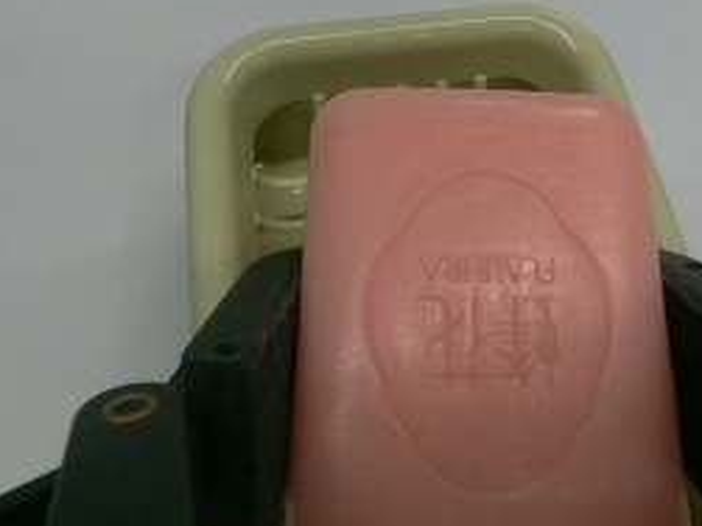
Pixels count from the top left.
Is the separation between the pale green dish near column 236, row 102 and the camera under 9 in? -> yes
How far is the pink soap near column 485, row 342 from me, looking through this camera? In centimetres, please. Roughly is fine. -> about 7 cm
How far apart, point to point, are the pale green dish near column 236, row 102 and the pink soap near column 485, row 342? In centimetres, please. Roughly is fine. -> about 7 cm
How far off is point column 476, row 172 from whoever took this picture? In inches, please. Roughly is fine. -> about 3 in
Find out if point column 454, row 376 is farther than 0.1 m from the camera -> no
